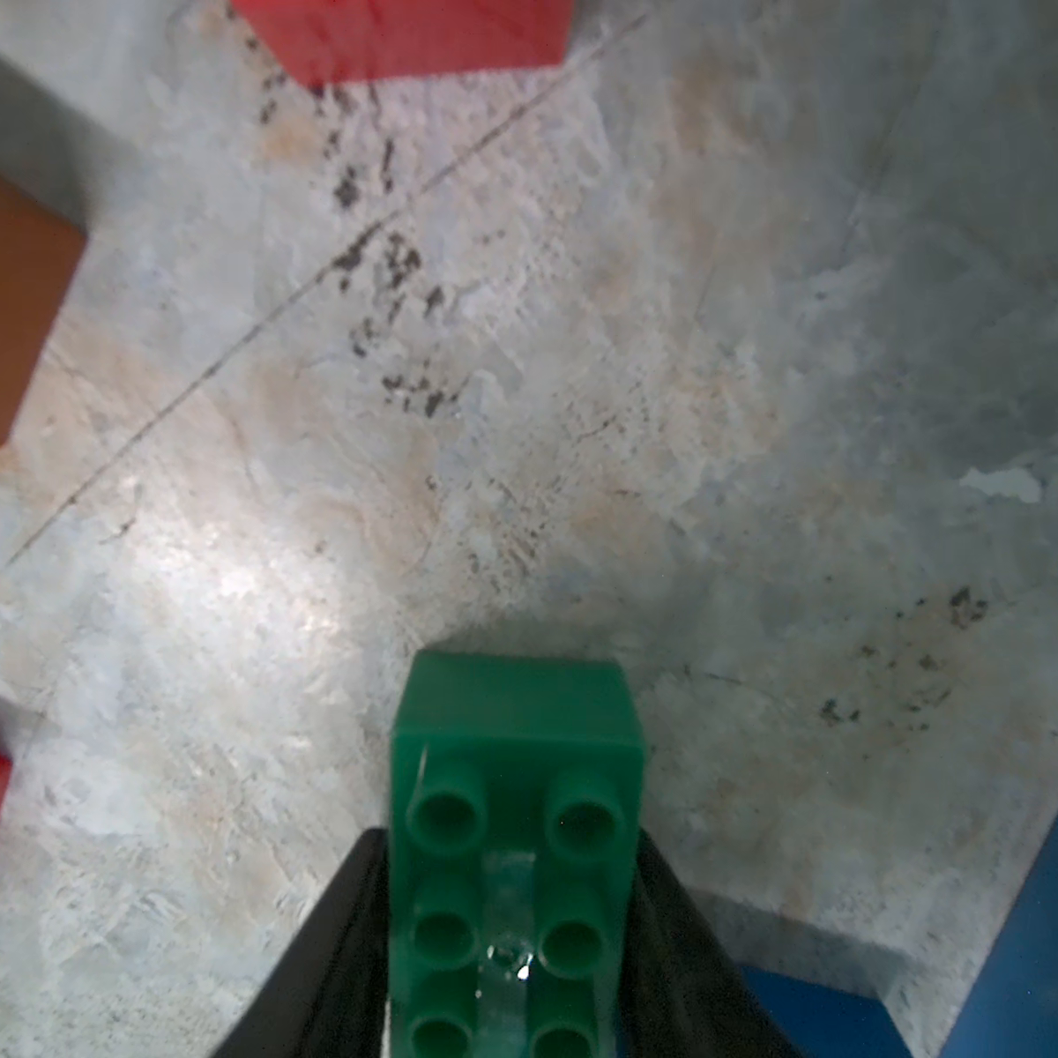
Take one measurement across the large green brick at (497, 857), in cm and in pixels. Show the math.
Physical size ~ 3.1 cm
Endpoints: (391, 854), (634, 861)
Apparent size = sqrt((634 - 391)**2 + (861 - 854)**2) = 243 px
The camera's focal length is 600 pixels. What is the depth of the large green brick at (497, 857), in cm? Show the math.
Distance from the camera = focal length * physical size / apparent size = 600 * 3.1 / 243 = 7.7 cm
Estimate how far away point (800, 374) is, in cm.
8.1
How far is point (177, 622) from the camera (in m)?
0.09
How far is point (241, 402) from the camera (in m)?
0.08
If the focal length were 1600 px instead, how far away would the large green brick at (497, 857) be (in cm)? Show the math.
Distance from the camera = focal length * physical size / apparent size = 1600 * 3.1 / 243 = 20.4 cm
